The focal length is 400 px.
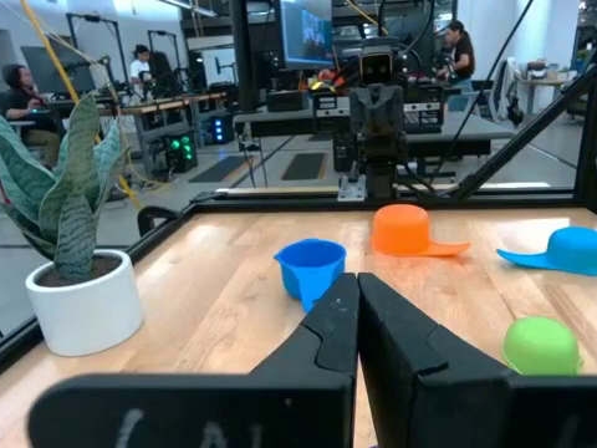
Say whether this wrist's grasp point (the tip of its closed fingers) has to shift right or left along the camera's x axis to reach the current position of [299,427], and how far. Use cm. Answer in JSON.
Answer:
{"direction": "left", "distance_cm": 1.6}

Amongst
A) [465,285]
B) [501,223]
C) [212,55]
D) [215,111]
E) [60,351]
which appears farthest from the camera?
[215,111]

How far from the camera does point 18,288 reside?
96.02 inches

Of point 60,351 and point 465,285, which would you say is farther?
point 465,285

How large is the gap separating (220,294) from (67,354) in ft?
0.557

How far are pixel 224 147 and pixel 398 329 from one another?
231.45 inches

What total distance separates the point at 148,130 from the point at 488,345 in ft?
16.346

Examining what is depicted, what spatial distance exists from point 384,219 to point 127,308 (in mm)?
349

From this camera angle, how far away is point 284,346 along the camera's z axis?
0.067m

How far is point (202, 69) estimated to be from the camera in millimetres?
5177

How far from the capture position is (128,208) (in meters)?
3.827

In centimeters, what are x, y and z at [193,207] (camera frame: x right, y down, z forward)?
(-20.6, -3.3, 80.6)

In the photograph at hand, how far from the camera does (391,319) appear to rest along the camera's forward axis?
76 millimetres

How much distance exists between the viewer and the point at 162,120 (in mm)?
5030

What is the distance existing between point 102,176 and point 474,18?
5.231 m

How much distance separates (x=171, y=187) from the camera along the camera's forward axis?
4387 millimetres

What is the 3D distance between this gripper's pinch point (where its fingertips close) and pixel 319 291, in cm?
32.3

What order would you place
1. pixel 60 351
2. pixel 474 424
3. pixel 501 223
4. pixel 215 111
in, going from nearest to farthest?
pixel 474 424
pixel 60 351
pixel 501 223
pixel 215 111

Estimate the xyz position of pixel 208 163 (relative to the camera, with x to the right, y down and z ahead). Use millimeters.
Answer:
(-1154, -775, 5266)

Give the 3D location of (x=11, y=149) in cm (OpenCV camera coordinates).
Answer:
(-25.1, -6.5, 36.5)

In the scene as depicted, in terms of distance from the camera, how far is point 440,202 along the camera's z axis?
2.405ft

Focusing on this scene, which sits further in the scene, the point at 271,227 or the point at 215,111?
the point at 215,111

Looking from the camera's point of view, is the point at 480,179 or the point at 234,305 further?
the point at 480,179

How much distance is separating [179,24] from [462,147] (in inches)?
202.85

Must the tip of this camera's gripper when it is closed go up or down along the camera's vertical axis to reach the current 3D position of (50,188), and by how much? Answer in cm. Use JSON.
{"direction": "up", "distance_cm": 5.3}

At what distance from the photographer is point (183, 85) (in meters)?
5.180

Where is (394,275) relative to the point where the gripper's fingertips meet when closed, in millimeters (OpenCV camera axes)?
(108, 47, 406)
